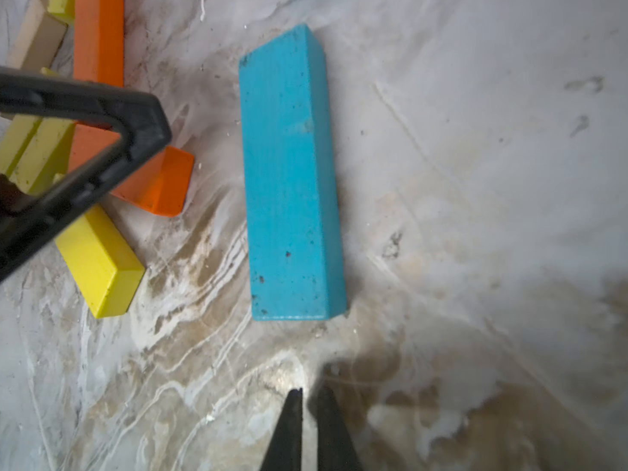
Q1. Looking at the picture, what's the actual width of the teal block at x=295, y=248?
A1. about 0.030m

Q2. How long is the teal block at x=295, y=248, measured along its longest visible side?
A2. about 0.087m

